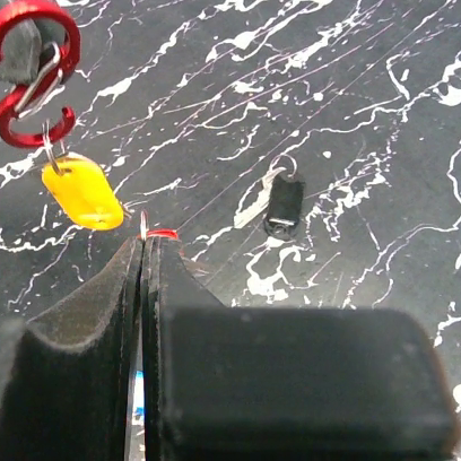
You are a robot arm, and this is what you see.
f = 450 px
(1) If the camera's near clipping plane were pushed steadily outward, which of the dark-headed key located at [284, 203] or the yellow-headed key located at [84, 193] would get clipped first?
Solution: The yellow-headed key.
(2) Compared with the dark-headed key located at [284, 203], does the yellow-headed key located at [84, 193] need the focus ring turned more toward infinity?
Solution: No.
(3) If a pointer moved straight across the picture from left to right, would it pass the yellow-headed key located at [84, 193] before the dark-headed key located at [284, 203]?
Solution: Yes.
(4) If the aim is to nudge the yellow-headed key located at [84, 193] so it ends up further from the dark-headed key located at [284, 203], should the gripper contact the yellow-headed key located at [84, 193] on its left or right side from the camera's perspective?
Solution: Right.
